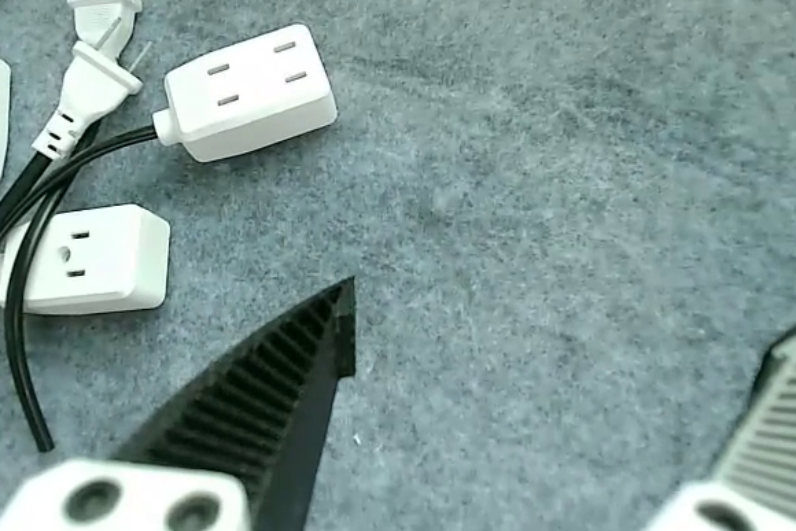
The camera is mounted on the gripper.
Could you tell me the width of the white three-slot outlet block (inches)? 1.3
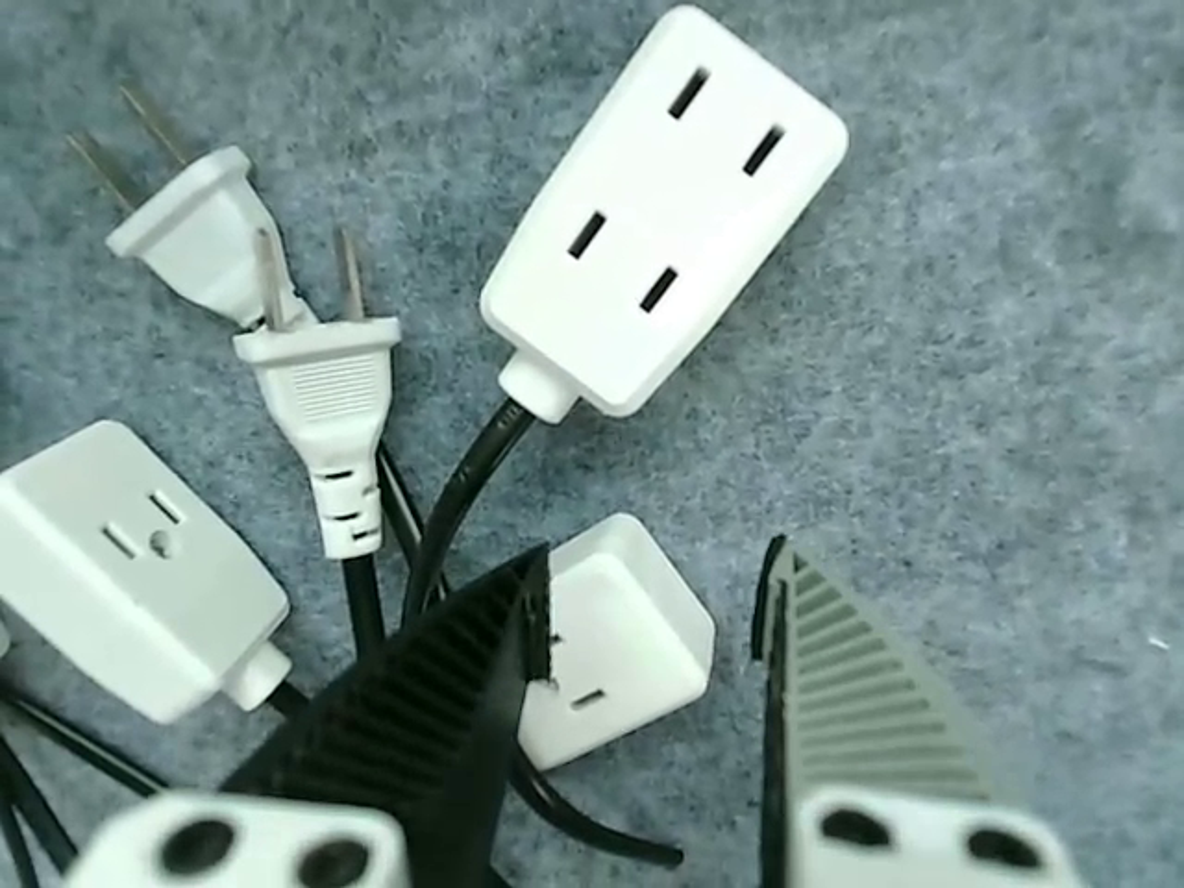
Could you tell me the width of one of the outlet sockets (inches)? 1.1
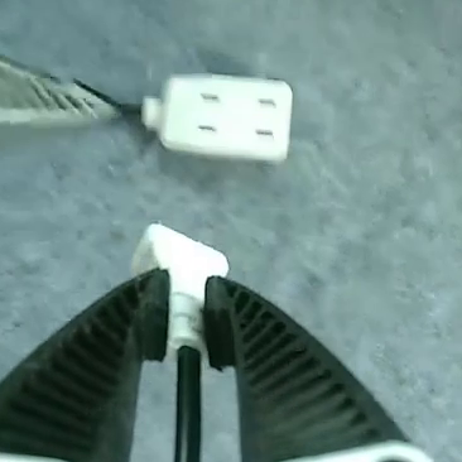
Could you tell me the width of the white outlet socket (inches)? 1.2
